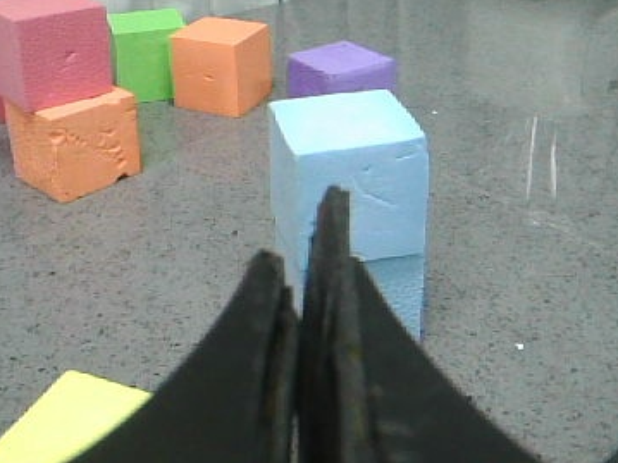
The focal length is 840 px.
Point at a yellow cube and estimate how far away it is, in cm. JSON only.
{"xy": [81, 407], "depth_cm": 29.4}
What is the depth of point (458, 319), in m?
0.436
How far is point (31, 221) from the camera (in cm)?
53.2
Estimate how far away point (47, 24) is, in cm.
52.4
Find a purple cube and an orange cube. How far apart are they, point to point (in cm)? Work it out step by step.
Purple cube: pixel (341, 66), depth ≈ 61.3 cm
Orange cube: pixel (219, 54), depth ≈ 66.1 cm
Gap in the image plane ≈ 9.5 cm
Depth gap = 66.1 - 61.3 = 4.8 cm
Total distance = √(gap in the image plane² + depth gap²) = √(9.5² + 4.8²) = 10.6 cm
